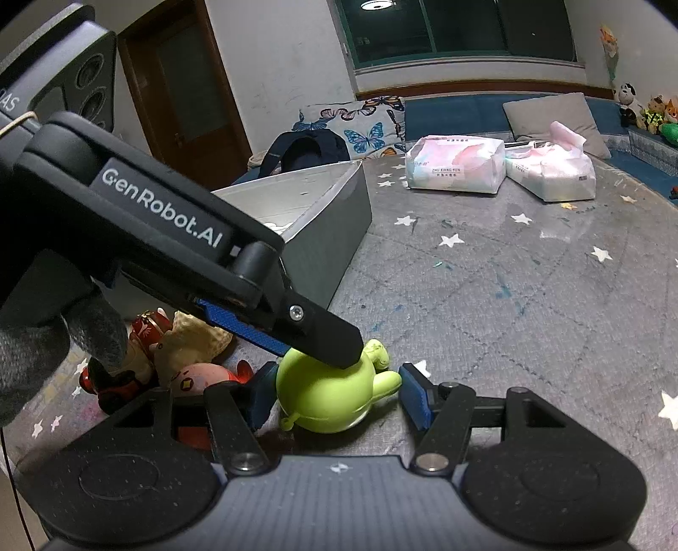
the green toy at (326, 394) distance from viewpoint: 116mm.
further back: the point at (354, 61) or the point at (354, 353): The point at (354, 61).
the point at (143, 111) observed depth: 1780mm.
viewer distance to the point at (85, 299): 90mm.
